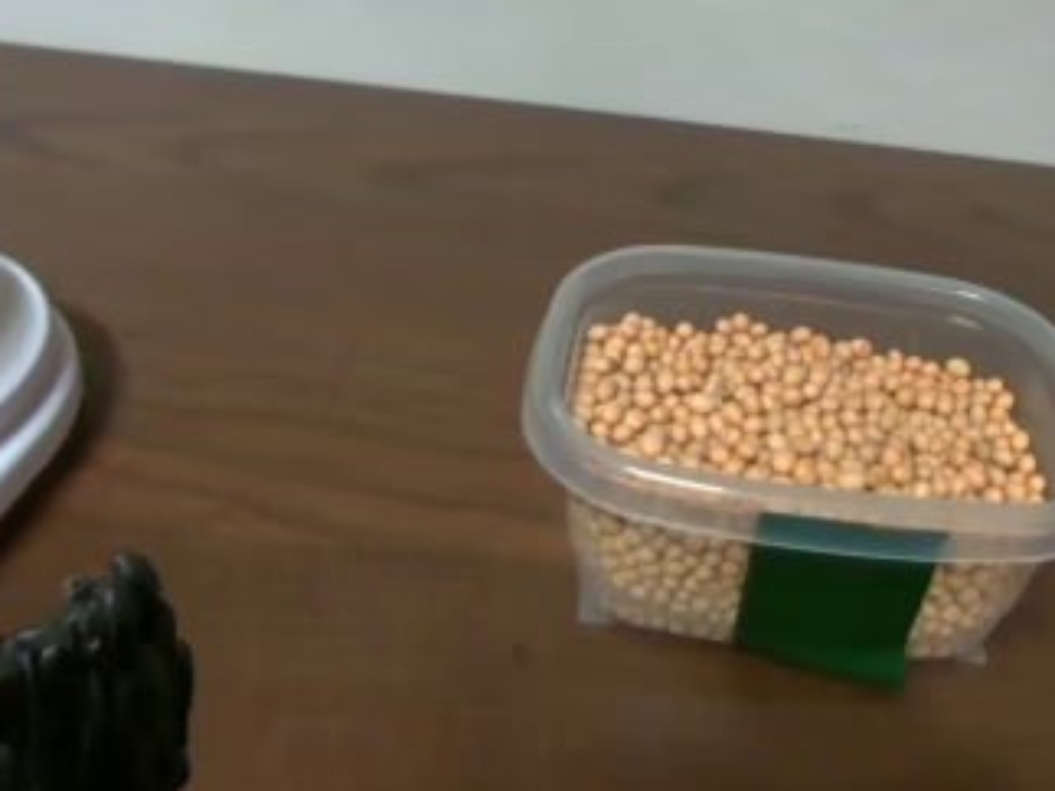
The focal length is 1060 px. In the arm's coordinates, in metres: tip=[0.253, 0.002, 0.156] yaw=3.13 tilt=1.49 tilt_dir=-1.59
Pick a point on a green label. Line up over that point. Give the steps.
Green label: pixel (834, 609)
Where the gripper would land: below the picture
Offset right in the picture ≈ 0.050 m
Offset up in the picture ≈ 0.135 m
Picture right, in the arm's axes = (cos(yaw), sin(yaw)) = (cos(3.13), sin(3.13)) = (-1.000, 0.012)
Picture up, in the arm's axes = (-sin(yaw), cos(yaw)) = (-0.012, -1.000)
Move = offset right × picture right + offset up × picture up = 0.050 × (-1.000, 0.012) + 0.135 × (-0.012, -1.000) = (-0.052, -0.134) m
Goal = tip + move = (0.253, 0.002) + (-0.052, -0.134) = (0.201, -0.132) m
Distance to move = √((-0.052)² + (-0.134)²) = 0.144 m
Lined up already (within 0.02 m)? 0.144 ≥ 0.02, so no
